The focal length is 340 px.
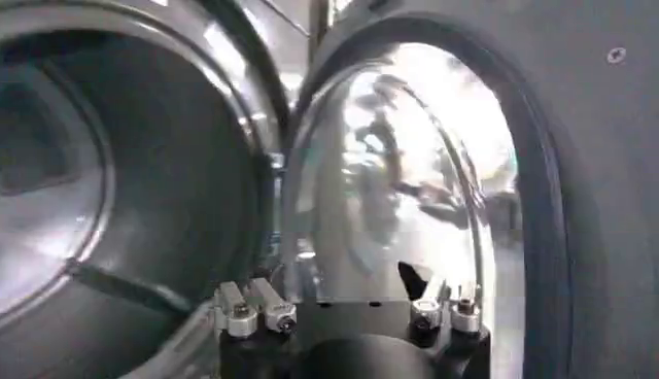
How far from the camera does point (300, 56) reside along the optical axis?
23.85 inches

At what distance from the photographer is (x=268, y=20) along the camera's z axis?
0.509m
